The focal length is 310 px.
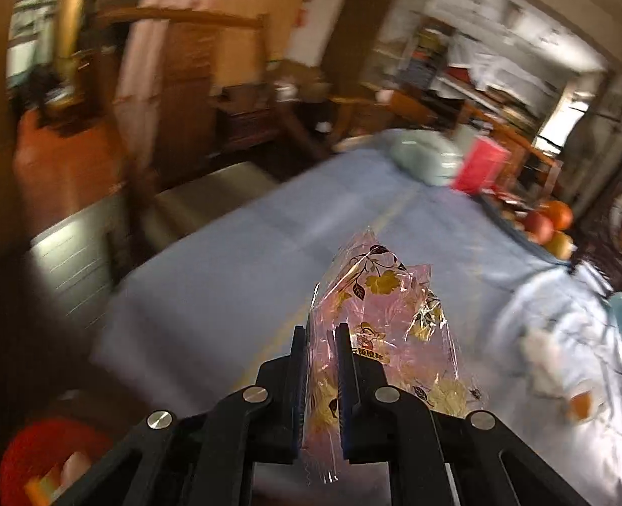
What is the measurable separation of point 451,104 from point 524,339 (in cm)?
417.3

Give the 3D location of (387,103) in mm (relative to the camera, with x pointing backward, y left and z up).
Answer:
(-1549, -419, 834)

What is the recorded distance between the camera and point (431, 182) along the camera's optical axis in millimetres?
579

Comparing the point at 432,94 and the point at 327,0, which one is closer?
the point at 327,0

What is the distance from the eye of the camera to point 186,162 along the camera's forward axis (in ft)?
2.558

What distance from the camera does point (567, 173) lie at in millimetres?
2198

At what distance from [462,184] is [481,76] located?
4743 mm

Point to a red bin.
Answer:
(46,468)

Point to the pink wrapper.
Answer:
[382, 322]

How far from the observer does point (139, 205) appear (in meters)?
0.502

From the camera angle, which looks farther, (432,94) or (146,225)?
(432,94)

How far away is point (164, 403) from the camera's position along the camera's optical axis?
0.547ft

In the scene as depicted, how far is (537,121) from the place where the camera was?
353.6 centimetres

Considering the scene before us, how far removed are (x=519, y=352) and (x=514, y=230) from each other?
1.192ft

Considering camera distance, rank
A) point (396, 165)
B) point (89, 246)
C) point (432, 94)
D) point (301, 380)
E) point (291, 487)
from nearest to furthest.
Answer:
point (301, 380), point (291, 487), point (396, 165), point (89, 246), point (432, 94)

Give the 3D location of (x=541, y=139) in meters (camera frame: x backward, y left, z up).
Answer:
(-3.252, -3.224, 1.623)

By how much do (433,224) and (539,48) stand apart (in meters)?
4.687

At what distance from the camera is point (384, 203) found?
1.479 feet

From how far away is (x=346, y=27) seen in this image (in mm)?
1966
